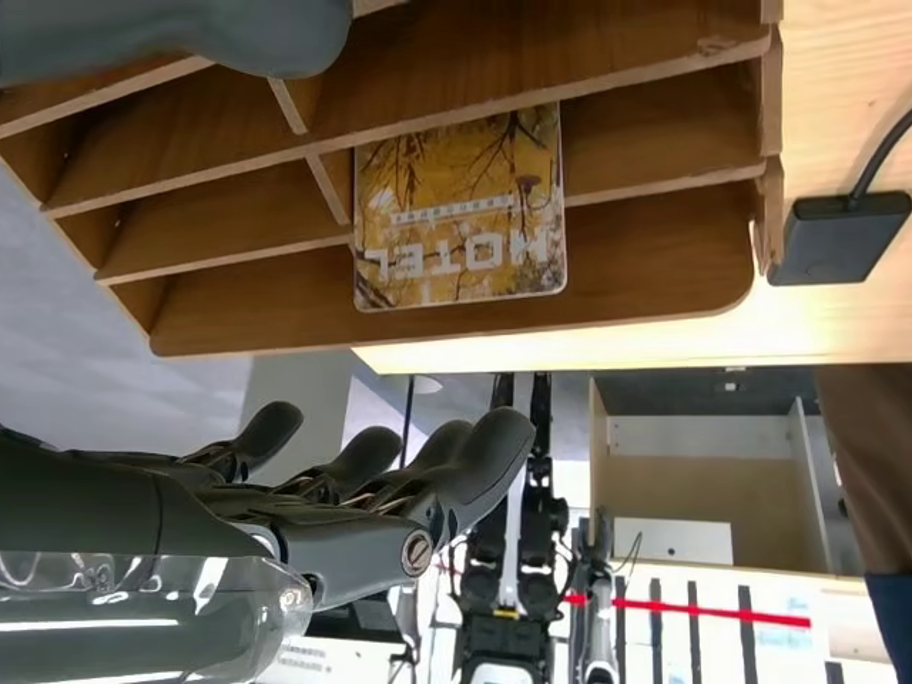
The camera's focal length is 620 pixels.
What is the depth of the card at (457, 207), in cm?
15.0
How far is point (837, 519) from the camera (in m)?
2.018
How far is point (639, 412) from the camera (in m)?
2.584
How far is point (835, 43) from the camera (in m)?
0.222
